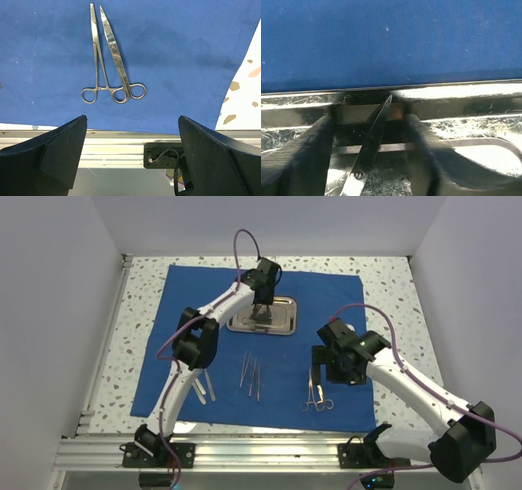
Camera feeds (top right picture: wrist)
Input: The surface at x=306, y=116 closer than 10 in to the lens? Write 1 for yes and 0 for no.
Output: 1
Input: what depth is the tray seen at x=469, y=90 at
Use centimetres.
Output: 14.6 cm
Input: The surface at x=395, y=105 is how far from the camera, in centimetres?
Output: 14.4 cm
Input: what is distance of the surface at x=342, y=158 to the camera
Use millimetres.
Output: 150 mm
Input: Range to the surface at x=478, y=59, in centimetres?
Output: 14.3 cm
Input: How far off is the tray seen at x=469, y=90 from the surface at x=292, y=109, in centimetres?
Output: 9.6 cm
